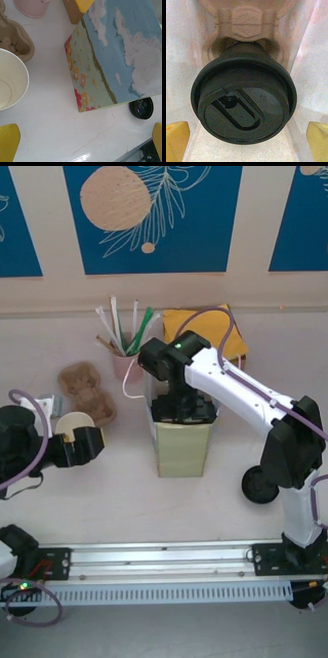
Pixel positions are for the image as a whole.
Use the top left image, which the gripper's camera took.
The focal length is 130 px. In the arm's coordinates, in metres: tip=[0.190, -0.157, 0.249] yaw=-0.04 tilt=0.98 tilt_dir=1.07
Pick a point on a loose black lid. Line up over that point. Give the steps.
Loose black lid: pixel (141, 108)
Spot straight below the gripper: (24, 133)
Offset right in the image ≈ 0.382 m
Offset up in the image ≈ 0.086 m
Image right, in the arm's axes = (cos(yaw), sin(yaw)) = (cos(-0.04), sin(-0.04)) = (0.999, -0.040)
Image up, in the arm's axes = (-sin(yaw), cos(yaw)) = (0.040, 0.999)
Move = offset right · image right + offset up · image up = 0.382 · (0.999, -0.040) + 0.086 · (0.040, 0.999) = (0.385, 0.071) m
Goal = tip + move = (0.190, -0.157) + (0.385, 0.071) = (0.575, -0.086) m
Length of the move = √(0.385² + 0.071²) = 0.391 m
Lined up before the move (within 0.02 m)? 0.391 ≥ 0.02, so no
